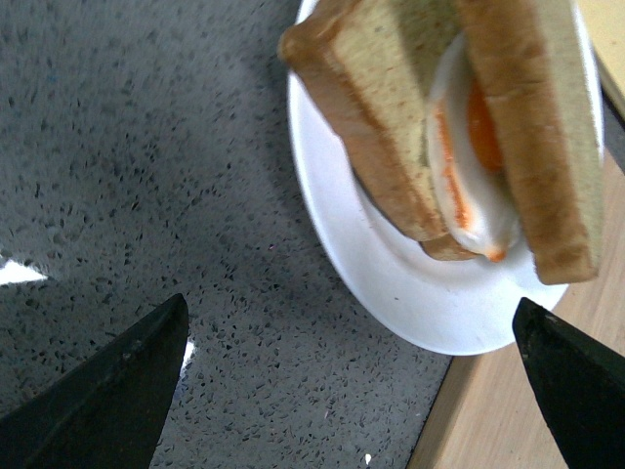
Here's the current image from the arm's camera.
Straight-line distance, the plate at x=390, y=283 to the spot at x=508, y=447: 13.5cm.
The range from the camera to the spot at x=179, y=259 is 13.9cm.
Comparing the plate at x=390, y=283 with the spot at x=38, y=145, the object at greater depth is the plate at x=390, y=283.
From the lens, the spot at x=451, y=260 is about 18.6cm away.
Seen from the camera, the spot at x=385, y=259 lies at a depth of 16.1cm.
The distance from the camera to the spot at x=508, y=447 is 21.2cm.
